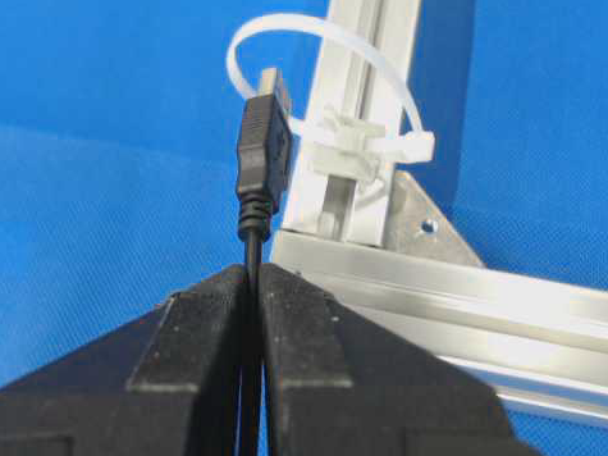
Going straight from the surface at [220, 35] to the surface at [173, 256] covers 0.09 meters.
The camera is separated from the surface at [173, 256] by 0.26 meters.
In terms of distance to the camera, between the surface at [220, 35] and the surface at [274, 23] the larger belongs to the surface at [220, 35].
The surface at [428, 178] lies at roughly 0.28 meters from the camera.
